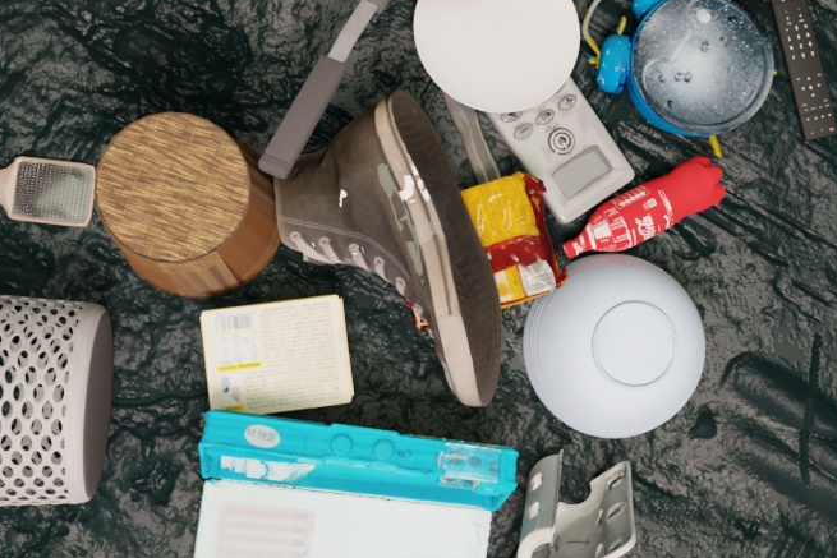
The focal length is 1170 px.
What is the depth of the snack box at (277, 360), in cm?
89.4
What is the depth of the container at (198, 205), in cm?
84.2
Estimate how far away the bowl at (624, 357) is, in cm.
92.2
